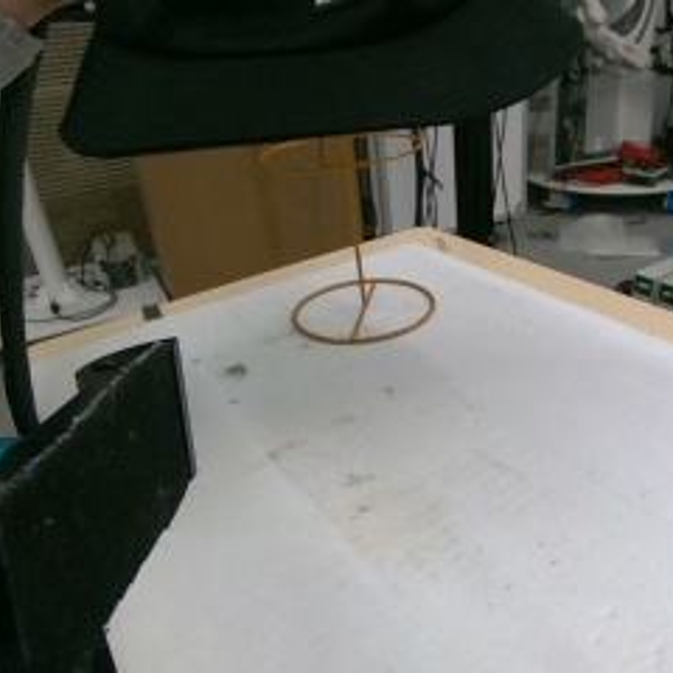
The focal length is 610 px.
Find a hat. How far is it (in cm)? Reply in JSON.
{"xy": [208, 74], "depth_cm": 30.9}
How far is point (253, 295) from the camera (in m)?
0.752
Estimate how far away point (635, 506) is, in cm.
39.4
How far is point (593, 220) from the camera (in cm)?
313.0
